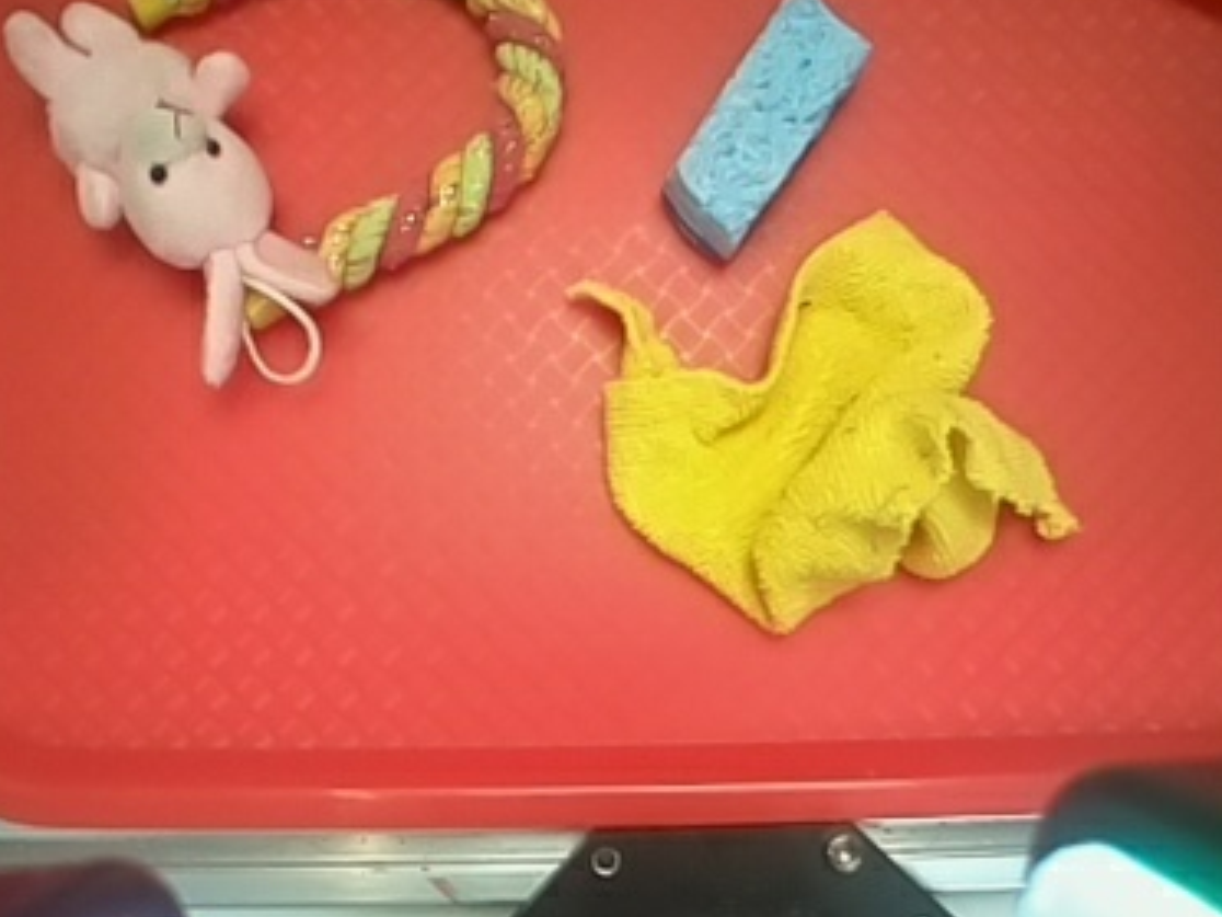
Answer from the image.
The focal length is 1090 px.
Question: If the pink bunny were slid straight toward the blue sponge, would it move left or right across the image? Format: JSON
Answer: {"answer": "right"}

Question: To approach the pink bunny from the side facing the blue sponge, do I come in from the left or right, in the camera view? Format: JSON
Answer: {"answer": "right"}

